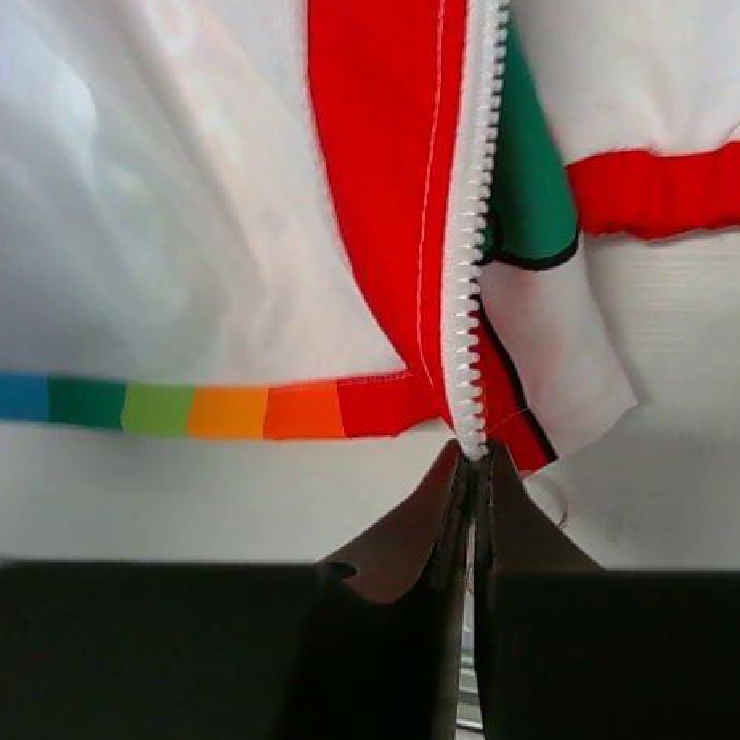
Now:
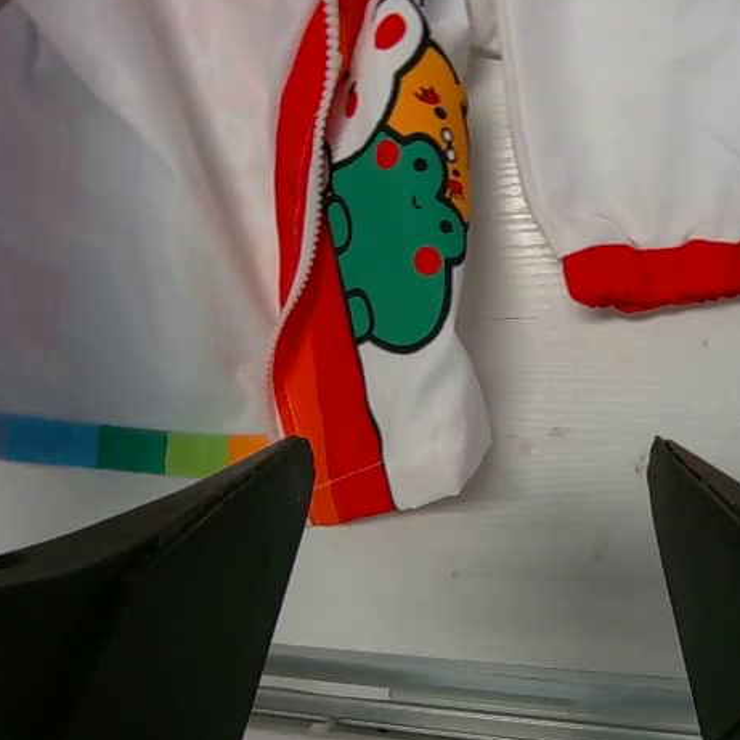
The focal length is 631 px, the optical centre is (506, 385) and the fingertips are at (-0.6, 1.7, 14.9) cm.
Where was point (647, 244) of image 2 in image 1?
[671, 148]
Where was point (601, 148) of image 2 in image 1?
[611, 11]
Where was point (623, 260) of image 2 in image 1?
[637, 172]
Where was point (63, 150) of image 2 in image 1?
out of view
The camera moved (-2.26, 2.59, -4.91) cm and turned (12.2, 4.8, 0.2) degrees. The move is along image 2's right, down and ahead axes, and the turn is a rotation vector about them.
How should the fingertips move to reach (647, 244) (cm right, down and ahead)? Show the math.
In image 1: (671, 148)
Lens distortion: small
Corrected for the turn = (671, 148) rotated by (-12.2, -4.8, -0.2) degrees = (608, 294)
Shift in y = 294 − 244 = 50 px
Pixels from centre = 294 − 385 = -91 px
Depth = (focal length × move down − pixels from centre × move ahead) ÷ shift = (631 × 2.59 − (-91) × (-4.91)) ÷ 50 = (1634.29 − 446.81) ÷ 50 = 1187.48 ÷ 50 = 23.7 cm
Right of the camera = (x − centre x) × depth ÷ focal length = (647 − 506) × 23.7 ÷ 631 = 5.3 cm
Down from the camera = (y − centre y) × depth ÷ focal length = (244 − 385) × 23.7 ÷ 631 = -5.3 cm
From the fingertips = (right, down, depth) − fingertips = (5.3, -5.3, 23.7) − (-0.6, 1.7, 14.9) = (5.9, -7.0, 8.8) cm
Between the fingers? no
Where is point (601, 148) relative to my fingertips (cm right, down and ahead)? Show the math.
In image 1: (611, 11)
Lens distortion: small
Corrected for the turn = (611, 11) rotated by (-12.2, -4.8, -0.2) degrees = (549, 177)
Shift in x = 549 − 601 = -52 px
Pixels from centre = 549 − 506 = 43 px
Depth = (focal length × move right − pixels from centre × move ahead) ÷ shift = (631 × (-2.26) − 43 × (-4.91)) ÷ (-52) = (-1426.06 − (-211.13)) ÷ (-52) = -1214.93 ÷ (-52) = 23.4 cm
Right of the camera = (x − centre x) × depth ÷ focal length = (601 − 506) × 23.4 ÷ 631 = 3.5 cm
Down from the camera = (y − centre y) × depth ÷ focal length = (148 − 385) × 23.4 ÷ 631 = -8.8 cm
From the fingertips = (right, down, depth) − fingertips = (3.5, -8.8, 23.4) − (-0.6, 1.7, 14.9) = (4.1, -10.5, 8.5) cm
Between the fingers? no
